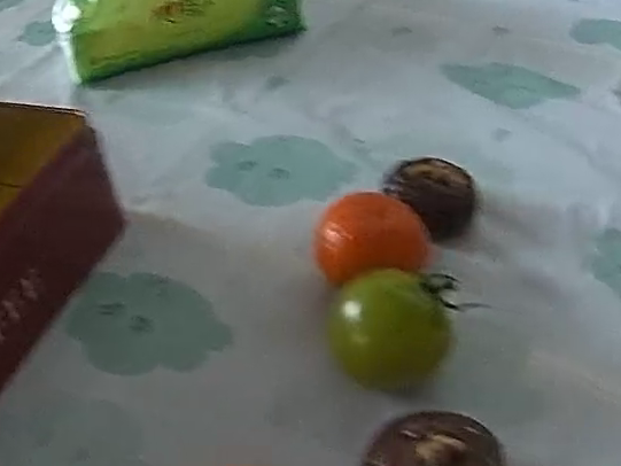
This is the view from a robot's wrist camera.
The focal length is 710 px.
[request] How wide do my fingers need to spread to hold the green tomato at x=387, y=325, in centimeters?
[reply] 3.4 centimeters.
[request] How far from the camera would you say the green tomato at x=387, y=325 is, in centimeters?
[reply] 19.6 centimeters.
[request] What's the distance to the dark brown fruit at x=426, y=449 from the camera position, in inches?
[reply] 6.8 inches.
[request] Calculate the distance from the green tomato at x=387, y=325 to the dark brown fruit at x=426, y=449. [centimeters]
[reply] 3.9 centimeters.
